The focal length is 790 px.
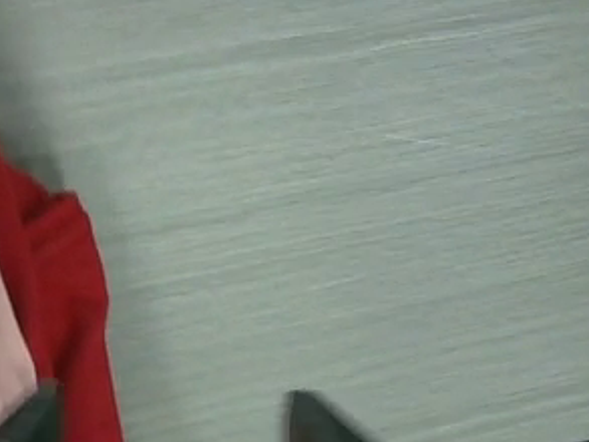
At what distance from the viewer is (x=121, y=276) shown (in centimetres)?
33.6

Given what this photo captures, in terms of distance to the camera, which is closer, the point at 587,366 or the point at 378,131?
the point at 378,131

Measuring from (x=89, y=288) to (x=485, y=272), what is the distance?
206 millimetres

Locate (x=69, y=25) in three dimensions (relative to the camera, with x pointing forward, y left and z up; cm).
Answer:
(30.5, 8.7, 7.6)

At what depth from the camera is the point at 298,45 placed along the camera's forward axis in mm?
338

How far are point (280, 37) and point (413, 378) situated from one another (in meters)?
0.179

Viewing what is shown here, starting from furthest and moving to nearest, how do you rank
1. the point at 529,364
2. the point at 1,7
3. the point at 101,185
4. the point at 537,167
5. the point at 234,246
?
1. the point at 529,364
2. the point at 537,167
3. the point at 234,246
4. the point at 101,185
5. the point at 1,7

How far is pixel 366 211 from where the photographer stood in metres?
0.367

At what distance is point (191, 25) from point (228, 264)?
10.2 centimetres

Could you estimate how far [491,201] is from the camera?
0.387 m

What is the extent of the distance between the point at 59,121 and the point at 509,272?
227 mm

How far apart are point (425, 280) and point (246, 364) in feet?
0.310

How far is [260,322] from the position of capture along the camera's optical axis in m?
0.363

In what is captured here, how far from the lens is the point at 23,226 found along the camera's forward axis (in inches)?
10.26

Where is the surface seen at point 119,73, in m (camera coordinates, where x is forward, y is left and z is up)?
(0.316, 0.070, 0.059)

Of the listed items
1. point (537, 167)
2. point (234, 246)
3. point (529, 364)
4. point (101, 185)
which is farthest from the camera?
point (529, 364)

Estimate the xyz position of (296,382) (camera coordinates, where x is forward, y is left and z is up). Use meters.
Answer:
(0.377, -0.001, -0.078)

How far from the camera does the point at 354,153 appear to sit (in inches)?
14.10

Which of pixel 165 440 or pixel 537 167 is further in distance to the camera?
pixel 537 167

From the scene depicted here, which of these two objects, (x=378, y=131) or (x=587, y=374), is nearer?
(x=378, y=131)

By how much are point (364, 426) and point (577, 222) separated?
14.5cm

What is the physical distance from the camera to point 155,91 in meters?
0.323

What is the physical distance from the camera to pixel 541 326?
1.364ft
